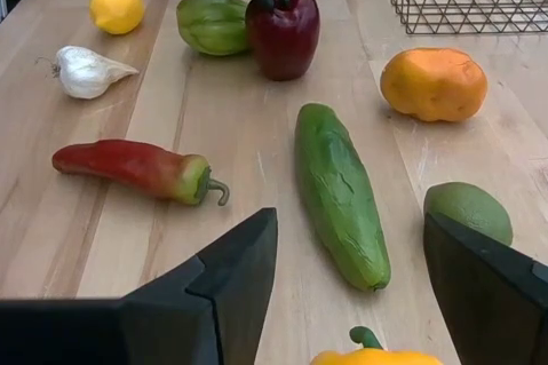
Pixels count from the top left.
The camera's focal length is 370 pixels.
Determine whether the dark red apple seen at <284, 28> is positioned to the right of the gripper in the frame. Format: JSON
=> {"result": false}
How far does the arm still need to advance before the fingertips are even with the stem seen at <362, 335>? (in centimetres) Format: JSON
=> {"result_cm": 4.6}
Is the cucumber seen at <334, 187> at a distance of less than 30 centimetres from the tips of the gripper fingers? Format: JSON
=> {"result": true}
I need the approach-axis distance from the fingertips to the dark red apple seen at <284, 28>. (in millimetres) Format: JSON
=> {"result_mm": 248}
